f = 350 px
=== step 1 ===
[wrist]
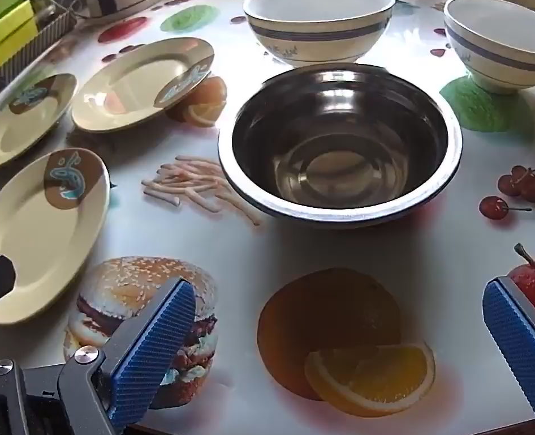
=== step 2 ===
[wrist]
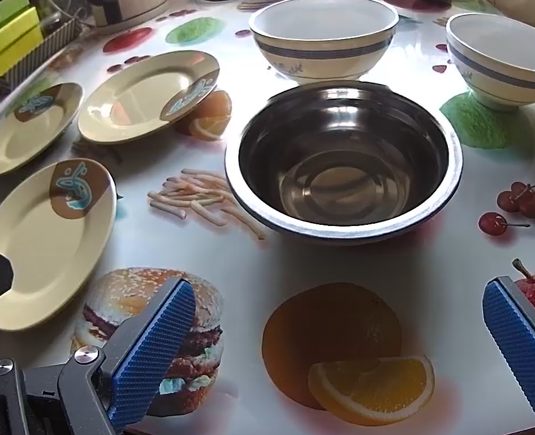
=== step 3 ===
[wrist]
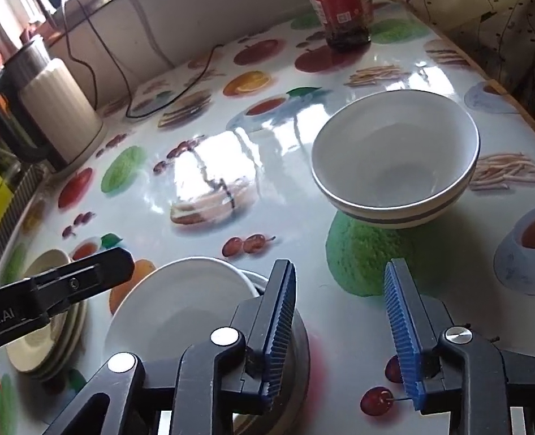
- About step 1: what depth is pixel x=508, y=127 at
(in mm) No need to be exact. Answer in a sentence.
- The camera is 203 mm from pixel x=508, y=127.
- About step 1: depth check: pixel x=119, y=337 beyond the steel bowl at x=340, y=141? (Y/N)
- N
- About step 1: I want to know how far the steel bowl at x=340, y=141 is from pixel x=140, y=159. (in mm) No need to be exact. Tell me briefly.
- Best guess: 145 mm.
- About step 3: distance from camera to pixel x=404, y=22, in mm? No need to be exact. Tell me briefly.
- Roughly 424 mm.
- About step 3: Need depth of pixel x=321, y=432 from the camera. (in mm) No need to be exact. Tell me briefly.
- Around 175 mm.
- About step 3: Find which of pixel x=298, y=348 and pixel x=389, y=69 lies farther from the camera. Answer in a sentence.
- Pixel x=389, y=69 is further away.
